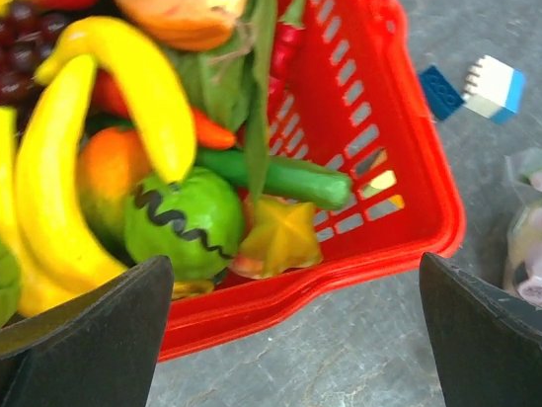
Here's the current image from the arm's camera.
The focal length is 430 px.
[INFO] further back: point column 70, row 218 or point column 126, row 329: point column 70, row 218
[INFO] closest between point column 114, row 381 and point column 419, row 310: point column 114, row 381
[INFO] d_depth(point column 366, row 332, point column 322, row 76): 11.9 cm
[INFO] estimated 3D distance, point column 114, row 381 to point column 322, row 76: 25.6 cm
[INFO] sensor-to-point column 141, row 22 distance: 29.4 cm
